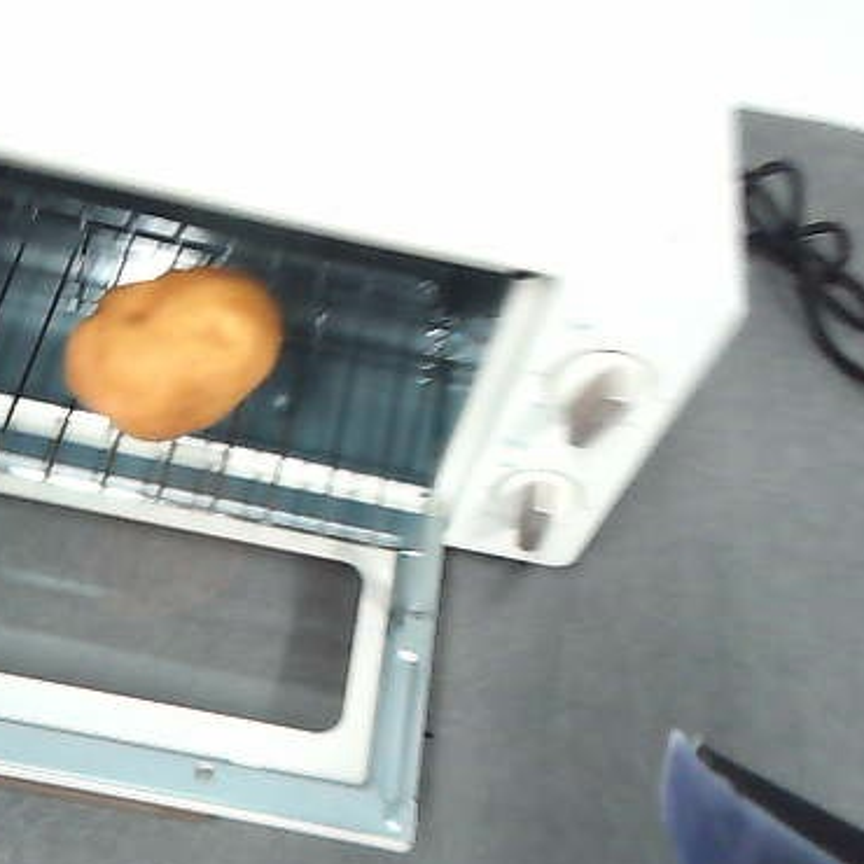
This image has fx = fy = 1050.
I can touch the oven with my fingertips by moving 2.2 centimetres left, 8.2 centimetres up and 28.3 centimetres forward.
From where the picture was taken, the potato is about 40.5 centimetres away.
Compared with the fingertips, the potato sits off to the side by 5.6 centimetres left.
